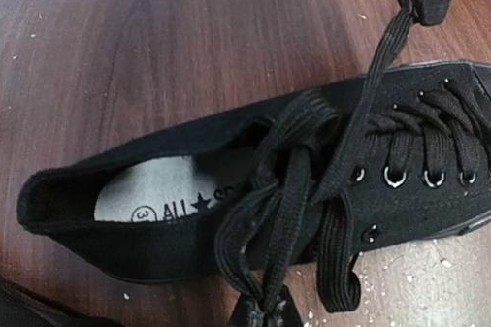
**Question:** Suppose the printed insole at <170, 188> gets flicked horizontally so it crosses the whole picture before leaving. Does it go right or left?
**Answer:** right

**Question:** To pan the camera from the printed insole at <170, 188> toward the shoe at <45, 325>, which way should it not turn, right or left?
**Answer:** right

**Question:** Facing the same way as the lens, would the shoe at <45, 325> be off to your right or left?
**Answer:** left

